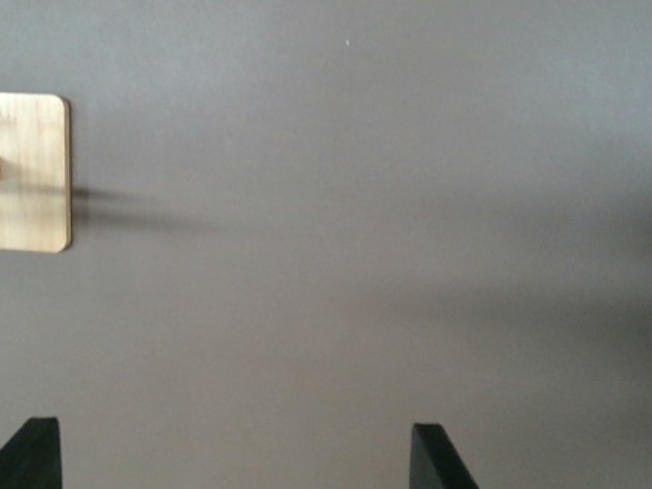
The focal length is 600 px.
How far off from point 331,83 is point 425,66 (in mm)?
90

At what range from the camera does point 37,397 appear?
2.105 feet

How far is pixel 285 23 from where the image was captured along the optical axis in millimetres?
564

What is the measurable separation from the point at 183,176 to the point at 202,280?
0.362 feet

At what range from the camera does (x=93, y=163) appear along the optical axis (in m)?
0.590

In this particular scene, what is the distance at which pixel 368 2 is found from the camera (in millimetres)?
561

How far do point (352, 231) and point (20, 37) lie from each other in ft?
1.264

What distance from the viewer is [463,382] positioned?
2.093 feet

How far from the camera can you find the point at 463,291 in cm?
61.8

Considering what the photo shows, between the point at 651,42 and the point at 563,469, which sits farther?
the point at 563,469

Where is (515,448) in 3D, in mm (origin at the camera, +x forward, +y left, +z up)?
(653, -199, -216)

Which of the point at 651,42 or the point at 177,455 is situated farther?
the point at 177,455

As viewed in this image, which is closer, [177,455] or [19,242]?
[19,242]

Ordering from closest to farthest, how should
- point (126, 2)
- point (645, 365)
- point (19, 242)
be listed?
point (126, 2)
point (19, 242)
point (645, 365)

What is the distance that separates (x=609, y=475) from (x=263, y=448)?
36.8 centimetres

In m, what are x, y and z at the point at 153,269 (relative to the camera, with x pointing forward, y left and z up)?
(0.613, 0.182, -0.027)

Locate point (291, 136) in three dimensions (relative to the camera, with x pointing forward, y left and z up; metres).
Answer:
(0.586, 0.035, 0.107)

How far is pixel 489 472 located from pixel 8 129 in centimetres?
61.8

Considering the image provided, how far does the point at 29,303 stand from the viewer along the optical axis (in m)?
0.620

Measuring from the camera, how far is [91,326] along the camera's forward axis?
2.051ft

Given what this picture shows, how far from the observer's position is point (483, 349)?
0.631m

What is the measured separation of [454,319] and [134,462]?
1.266 ft

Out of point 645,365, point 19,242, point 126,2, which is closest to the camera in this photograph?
point 126,2
